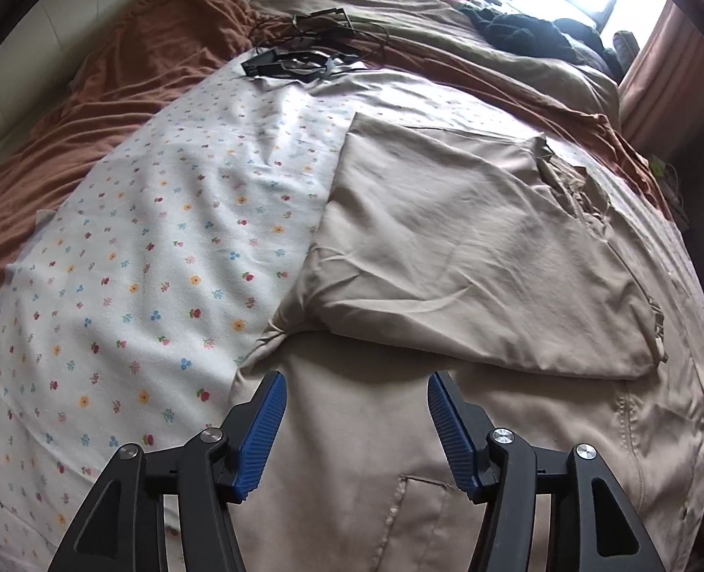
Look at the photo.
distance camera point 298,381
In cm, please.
That's 15.7 cm.
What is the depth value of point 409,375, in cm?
16.7 cm or so.
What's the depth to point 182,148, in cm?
25.7 cm.
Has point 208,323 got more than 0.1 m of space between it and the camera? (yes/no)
Yes.
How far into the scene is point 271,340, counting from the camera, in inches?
6.4 in, roughly.
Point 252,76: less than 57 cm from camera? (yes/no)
Yes.
